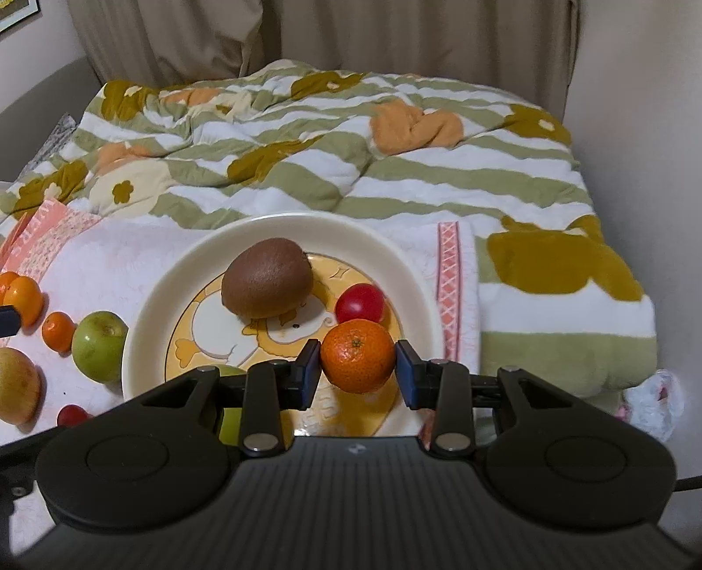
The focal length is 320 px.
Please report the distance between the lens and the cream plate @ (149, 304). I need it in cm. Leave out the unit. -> 19.9
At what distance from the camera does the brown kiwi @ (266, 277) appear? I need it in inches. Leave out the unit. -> 7.7
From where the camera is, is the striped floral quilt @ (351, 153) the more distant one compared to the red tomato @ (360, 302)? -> Yes
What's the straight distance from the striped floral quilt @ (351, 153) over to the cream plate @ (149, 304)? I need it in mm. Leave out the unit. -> 518
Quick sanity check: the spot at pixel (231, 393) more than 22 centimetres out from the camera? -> No
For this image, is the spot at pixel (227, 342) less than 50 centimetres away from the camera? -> Yes
